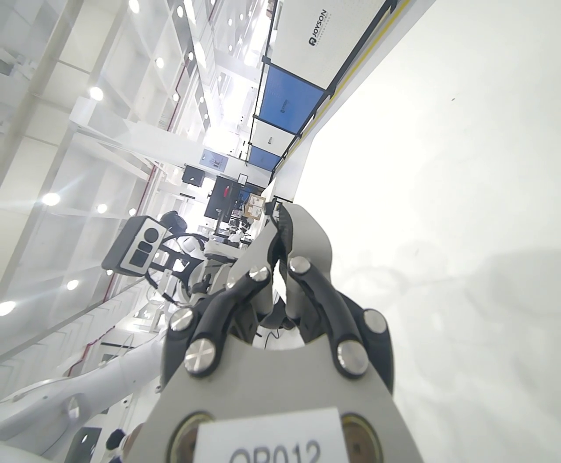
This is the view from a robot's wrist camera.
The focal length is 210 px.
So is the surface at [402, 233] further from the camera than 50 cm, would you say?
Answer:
nope
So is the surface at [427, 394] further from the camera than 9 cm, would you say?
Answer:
yep
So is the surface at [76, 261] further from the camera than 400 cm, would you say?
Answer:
yep
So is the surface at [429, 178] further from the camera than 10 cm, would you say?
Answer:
yep
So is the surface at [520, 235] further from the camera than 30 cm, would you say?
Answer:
nope
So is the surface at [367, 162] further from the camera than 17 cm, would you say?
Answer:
yep
